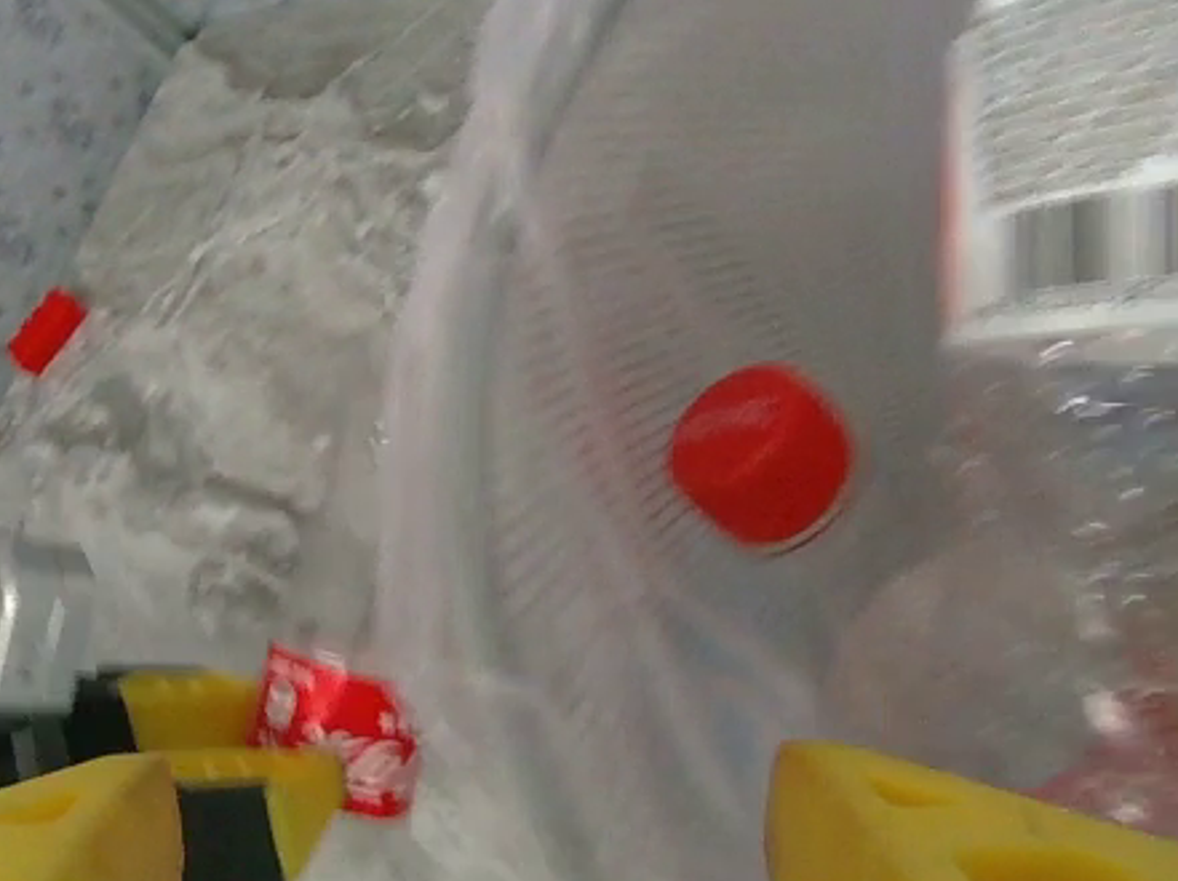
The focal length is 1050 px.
Q1. Width of the red cap at <759, 449> greater than 71 mm? (yes/no)
A1. no

